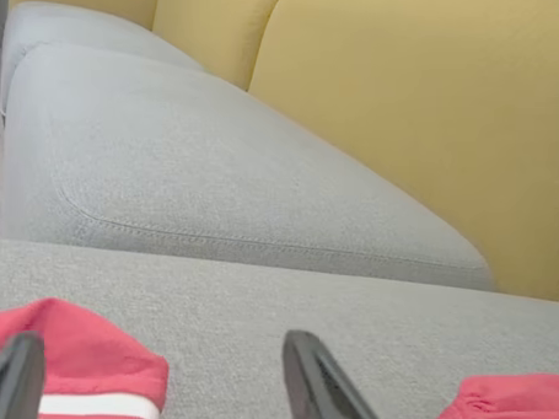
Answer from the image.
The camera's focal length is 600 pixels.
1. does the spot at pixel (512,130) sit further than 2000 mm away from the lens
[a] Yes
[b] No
b
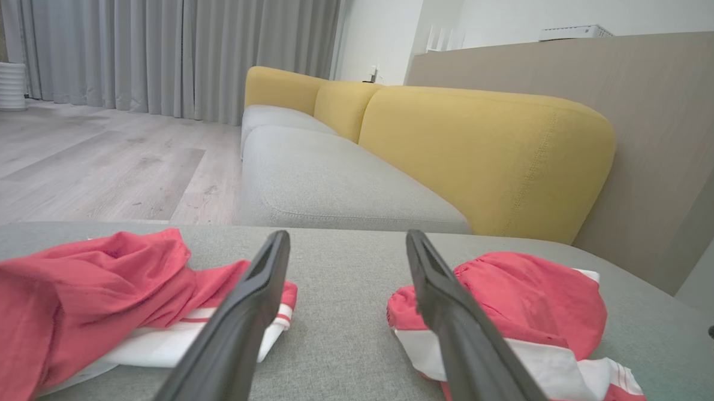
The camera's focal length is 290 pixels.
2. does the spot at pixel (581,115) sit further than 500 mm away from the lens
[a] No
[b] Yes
b
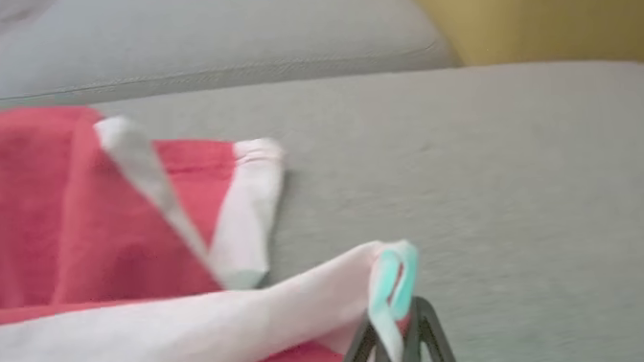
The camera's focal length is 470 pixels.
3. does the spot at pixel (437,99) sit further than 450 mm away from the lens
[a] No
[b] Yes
a
